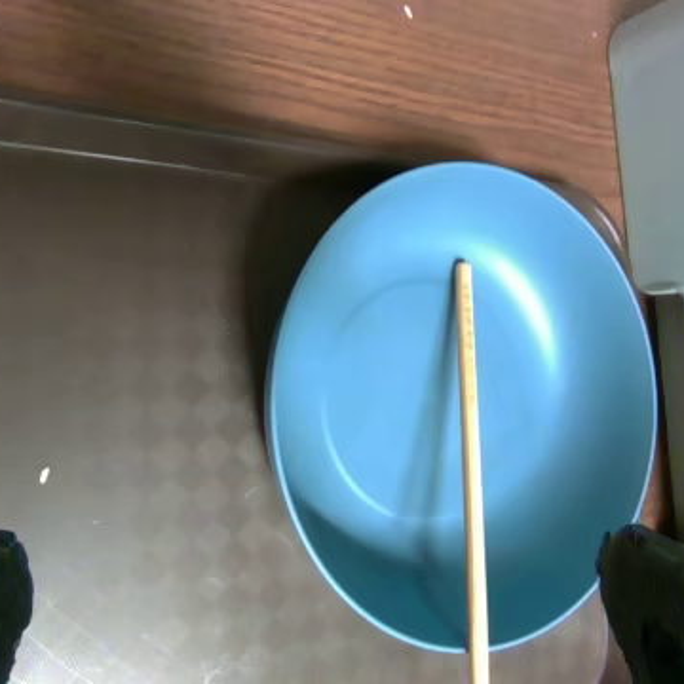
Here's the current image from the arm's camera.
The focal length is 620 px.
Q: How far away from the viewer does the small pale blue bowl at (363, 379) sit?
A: Roughly 29 centimeters
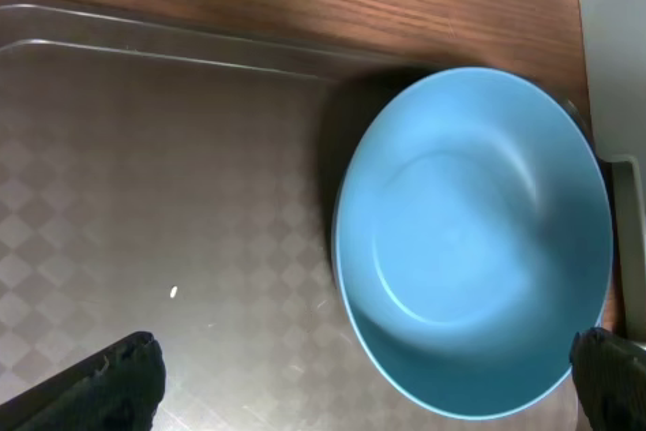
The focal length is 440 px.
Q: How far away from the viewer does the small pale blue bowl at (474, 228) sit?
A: Roughly 31 centimeters
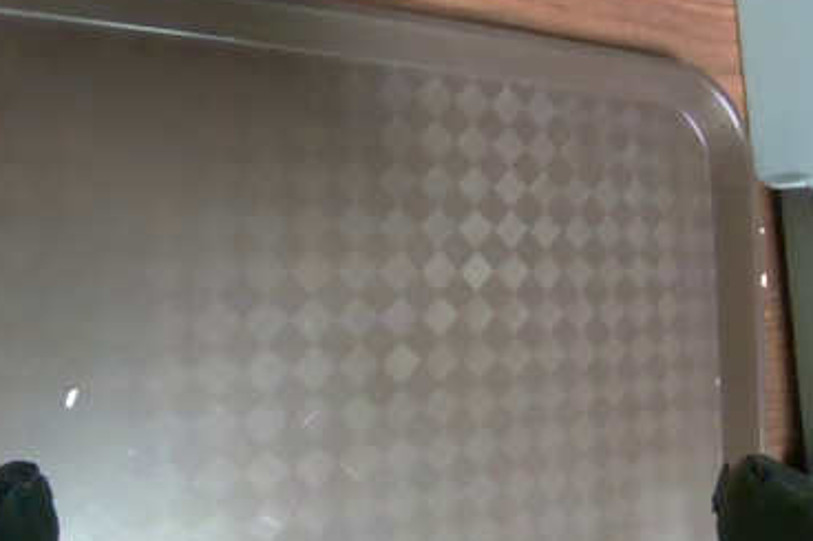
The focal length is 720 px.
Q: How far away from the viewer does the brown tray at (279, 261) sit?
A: Roughly 26 centimeters
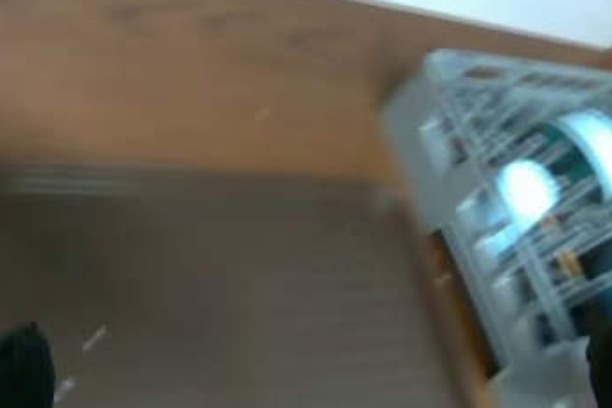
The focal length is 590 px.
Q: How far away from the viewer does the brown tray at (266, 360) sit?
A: Roughly 45 centimeters
